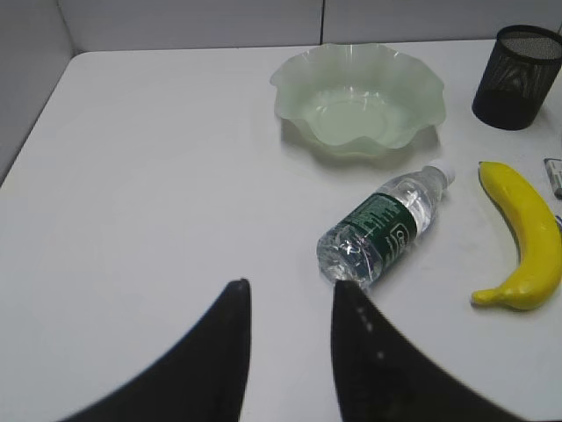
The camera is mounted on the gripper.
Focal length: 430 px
<question>The banana at (527,232) on the left side of the tool? (yes/no)</question>
<answer>no</answer>
<question>Robot, how far forward along the gripper's pointing direction is the banana at (527,232) from your fingertips (centimeters)? Roughly is fine.</question>
<answer>27</answer>
